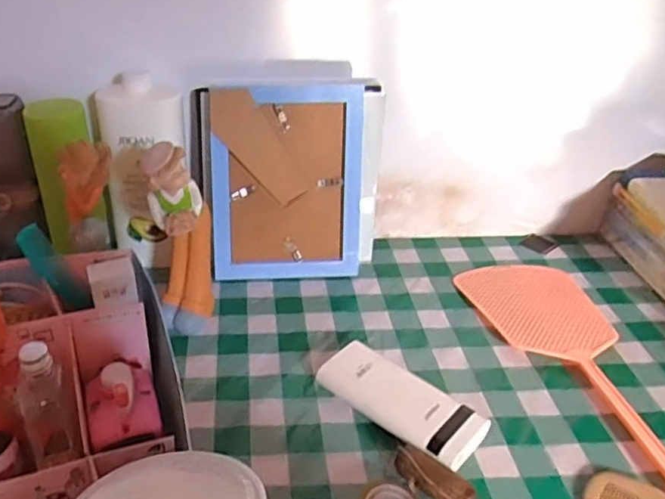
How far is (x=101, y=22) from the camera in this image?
24.17 inches

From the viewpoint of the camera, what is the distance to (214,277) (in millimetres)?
669

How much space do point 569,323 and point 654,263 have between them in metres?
0.151

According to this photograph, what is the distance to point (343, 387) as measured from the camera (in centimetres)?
54.3

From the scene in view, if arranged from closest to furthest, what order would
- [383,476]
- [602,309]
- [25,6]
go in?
[383,476] → [25,6] → [602,309]

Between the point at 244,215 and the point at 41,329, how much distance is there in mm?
265

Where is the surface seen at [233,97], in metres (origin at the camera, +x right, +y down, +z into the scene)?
(-0.103, -0.158, 0.609)

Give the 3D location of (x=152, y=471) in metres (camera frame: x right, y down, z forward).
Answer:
(-0.088, 0.108, 0.285)

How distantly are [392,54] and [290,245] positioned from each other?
23.8 cm

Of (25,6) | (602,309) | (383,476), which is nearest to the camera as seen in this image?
(383,476)

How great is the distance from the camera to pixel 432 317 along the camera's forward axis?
0.656 meters

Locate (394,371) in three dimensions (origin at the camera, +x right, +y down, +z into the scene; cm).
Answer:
(5.4, 10.9, 54.8)

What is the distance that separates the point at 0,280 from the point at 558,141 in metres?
0.625

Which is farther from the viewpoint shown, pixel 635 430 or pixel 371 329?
pixel 371 329

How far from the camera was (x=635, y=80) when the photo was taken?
70.9 centimetres

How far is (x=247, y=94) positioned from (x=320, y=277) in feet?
0.729

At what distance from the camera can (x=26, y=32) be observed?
0.604m

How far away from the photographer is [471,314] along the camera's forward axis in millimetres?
656

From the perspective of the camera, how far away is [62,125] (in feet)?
1.933

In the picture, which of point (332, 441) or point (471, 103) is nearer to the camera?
point (332, 441)

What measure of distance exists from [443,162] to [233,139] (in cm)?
26.0

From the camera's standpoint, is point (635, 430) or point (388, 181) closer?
point (635, 430)

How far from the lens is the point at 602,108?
0.722 metres
